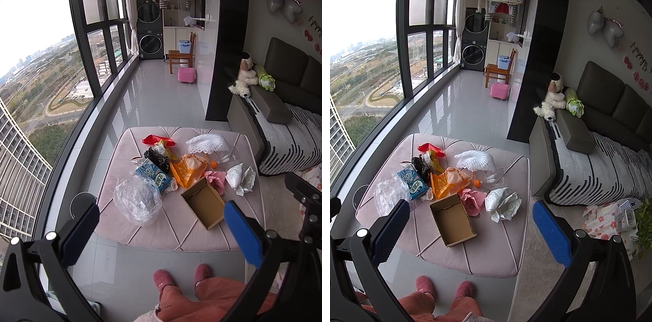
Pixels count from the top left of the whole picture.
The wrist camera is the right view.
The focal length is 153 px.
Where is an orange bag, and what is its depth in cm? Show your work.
Location: (446, 183)
Edge pixels: (432, 188), (467, 174)
Apparent size = sqrt((467 - 432)^2 + (188 - 174)^2) = 38 px
Physical size: about 14.8 cm
Distance = focal length * physical size / apparent size = 153 * 14.8 / 38 = 59.6 cm
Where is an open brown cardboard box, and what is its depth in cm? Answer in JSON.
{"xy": [452, 221], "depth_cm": 51.5}
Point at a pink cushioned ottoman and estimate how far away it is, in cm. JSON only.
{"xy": [496, 259], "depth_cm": 42.7}
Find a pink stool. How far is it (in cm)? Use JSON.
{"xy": [500, 90], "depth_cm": 219.7}
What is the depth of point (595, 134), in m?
1.236
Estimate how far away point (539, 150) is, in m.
1.249
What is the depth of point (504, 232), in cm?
49.2
